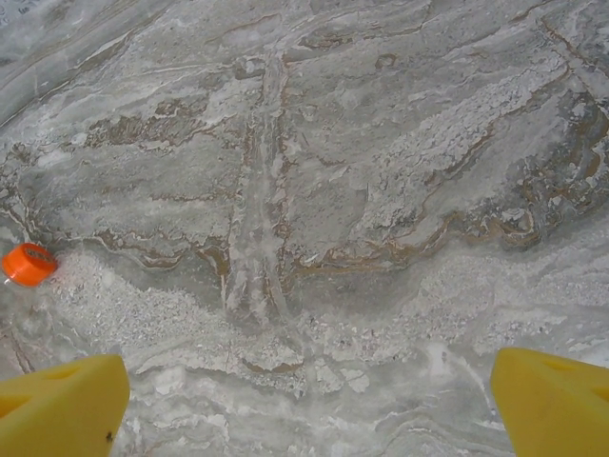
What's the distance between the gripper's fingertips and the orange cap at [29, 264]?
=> 26.9 cm
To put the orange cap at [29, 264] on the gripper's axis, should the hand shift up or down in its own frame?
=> down
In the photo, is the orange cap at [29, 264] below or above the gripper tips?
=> above
